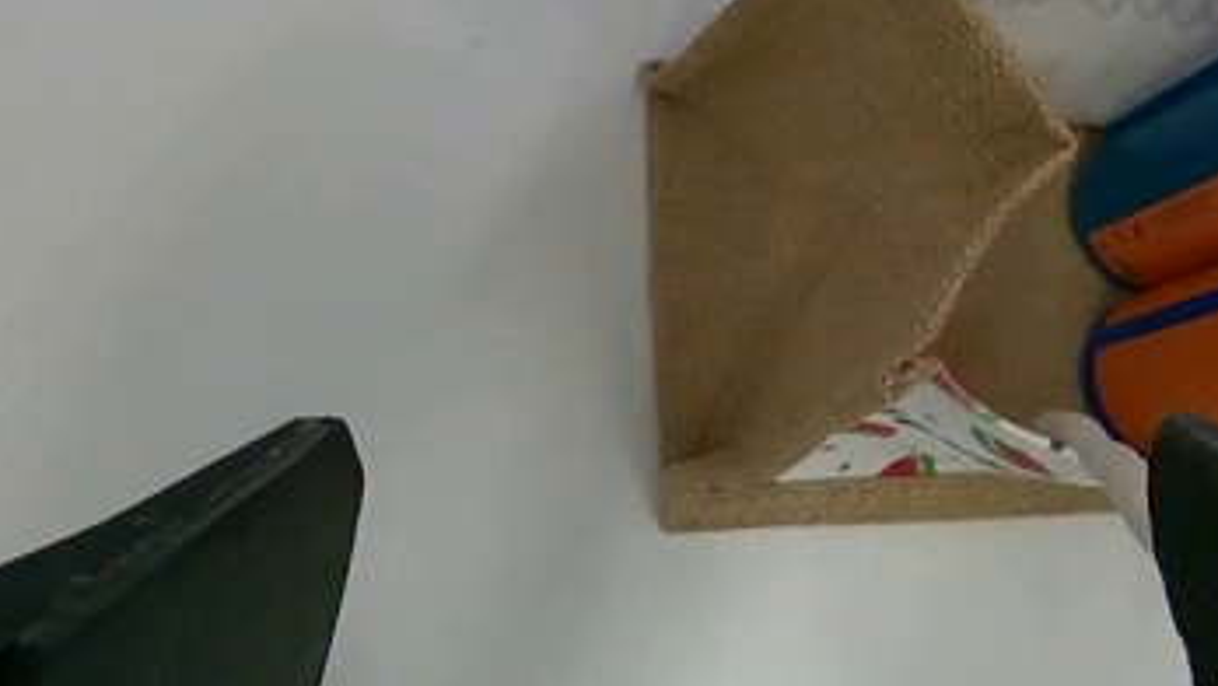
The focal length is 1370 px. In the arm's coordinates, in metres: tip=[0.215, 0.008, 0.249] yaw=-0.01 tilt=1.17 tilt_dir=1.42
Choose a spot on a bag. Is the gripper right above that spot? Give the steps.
Bag: pixel (845, 232)
Where the gripper would land: (466, 571)
Offset right in the picture ~ 0.083 m
Offset up in the picture ~ 0.084 m
Picture right, in the arm's axes = (cos(yaw), sin(yaw)) = (cos(-0.01), sin(-0.01)) = (1.000, -0.010)
Picture up, in the arm's axes = (-sin(yaw), cos(yaw)) = (0.010, 1.000)
Move = offset right * picture right + offset up * picture up = 0.083 * (1.000, -0.010) + 0.084 * (0.010, 1.000) = (0.084, 0.083) m
Target = tip + move = (0.215, 0.008) + (0.084, 0.083) = (0.299, 0.091) m
Distance to move = sqrt(0.084**2 + 0.083**2) = 0.118 m
Lined up (within 0.02 m)? 0.118 >= 0.02, so no
